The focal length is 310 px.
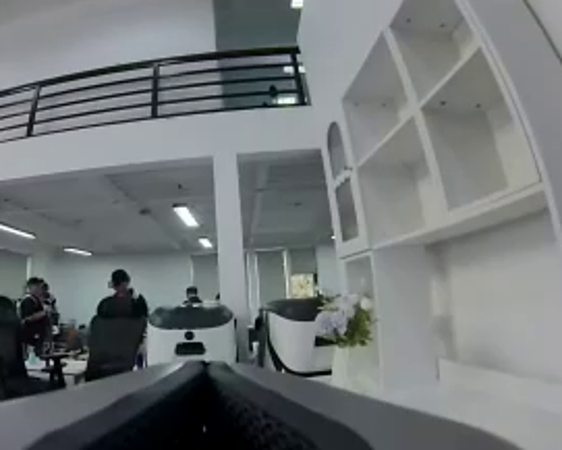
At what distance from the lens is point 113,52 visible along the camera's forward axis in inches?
122.05

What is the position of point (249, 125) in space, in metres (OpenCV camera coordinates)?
(-0.261, -0.893, 2.715)

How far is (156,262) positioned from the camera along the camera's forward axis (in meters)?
6.195

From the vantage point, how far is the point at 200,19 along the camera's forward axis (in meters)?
3.291

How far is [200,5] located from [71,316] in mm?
6462

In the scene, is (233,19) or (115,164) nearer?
(115,164)

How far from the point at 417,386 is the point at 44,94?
4.148 meters

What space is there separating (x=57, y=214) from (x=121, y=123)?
2.520 metres

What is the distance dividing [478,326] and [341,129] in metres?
0.891

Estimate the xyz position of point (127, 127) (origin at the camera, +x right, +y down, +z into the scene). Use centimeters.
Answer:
(-141.3, -92.5, 260.2)

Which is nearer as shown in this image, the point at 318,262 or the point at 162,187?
the point at 162,187

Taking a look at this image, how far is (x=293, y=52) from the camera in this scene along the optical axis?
10.143 feet

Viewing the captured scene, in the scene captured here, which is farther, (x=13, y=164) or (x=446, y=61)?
(x=13, y=164)

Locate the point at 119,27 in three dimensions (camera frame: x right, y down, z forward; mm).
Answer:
(-1939, -2515, 3159)

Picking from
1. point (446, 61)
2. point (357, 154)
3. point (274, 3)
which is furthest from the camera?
point (274, 3)

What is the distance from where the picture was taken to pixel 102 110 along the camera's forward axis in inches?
109.12

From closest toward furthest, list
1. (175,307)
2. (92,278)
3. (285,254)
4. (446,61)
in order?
1. (446,61)
2. (175,307)
3. (92,278)
4. (285,254)

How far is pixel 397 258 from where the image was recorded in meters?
1.146

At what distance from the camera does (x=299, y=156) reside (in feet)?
9.321

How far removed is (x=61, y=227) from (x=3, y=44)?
3.145 meters

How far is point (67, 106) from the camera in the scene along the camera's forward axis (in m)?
2.762

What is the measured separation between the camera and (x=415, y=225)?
1.193 meters

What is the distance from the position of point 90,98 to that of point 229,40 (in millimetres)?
2363
